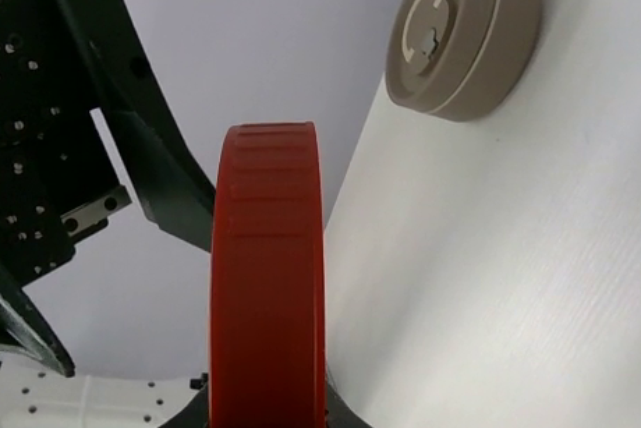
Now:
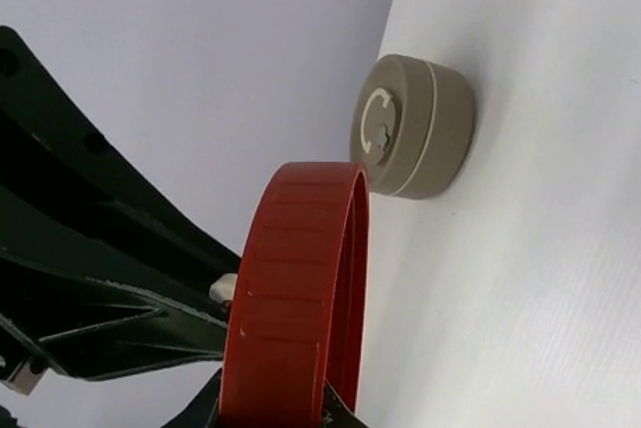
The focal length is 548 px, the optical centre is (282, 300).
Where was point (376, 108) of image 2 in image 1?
[426, 8]
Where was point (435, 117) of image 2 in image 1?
[495, 21]
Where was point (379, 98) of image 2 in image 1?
out of view
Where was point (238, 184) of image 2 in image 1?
[256, 95]
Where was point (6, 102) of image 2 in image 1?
moved
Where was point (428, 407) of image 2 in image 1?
[445, 350]
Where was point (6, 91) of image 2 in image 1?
moved
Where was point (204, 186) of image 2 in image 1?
[218, 93]
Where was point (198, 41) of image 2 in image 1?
out of view
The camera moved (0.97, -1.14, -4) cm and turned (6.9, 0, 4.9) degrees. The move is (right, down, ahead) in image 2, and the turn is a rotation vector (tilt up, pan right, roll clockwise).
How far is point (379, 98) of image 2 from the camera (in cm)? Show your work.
In image 1: out of view, so can't triangulate
Depth ≈ 46.7 cm
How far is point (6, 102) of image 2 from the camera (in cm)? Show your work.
In image 1: it moved, so can't triangulate
Depth ≈ 15.3 cm
